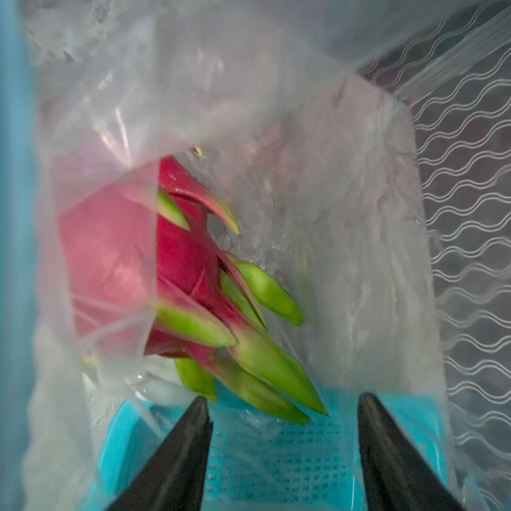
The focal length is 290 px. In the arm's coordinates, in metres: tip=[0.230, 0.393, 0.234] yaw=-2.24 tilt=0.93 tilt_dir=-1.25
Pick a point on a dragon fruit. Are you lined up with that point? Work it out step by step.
Dragon fruit: at (209, 331)
Where the gripper would land if it went straight down: (147, 362)
Offset right in the picture ≈ -0.008 m (measured in the arm's xy plane; from this camera angle, the point appears right of the landing spot)
Offset up in the picture ≈ 0.025 m
Picture right, in the arm's axes = (cos(yaw), sin(yaw)) = (cos(-2.24), sin(-2.24)) = (-0.620, -0.784)
Picture up, in the arm's axes = (-sin(yaw), cos(yaw)) = (0.784, -0.620)
Move = offset right * picture right + offset up * picture up = -0.008 * (-0.620, -0.784) + 0.025 * (0.784, -0.620) = (0.025, -0.009) m
New position = tip + move = (0.230, 0.393) + (0.025, -0.009) = (0.255, 0.384) m
Distance to move = sqrt(0.025^2 + (-0.009)^2) = 0.027 m
Lined up (within 0.02 m)? 0.027 >= 0.02, so no
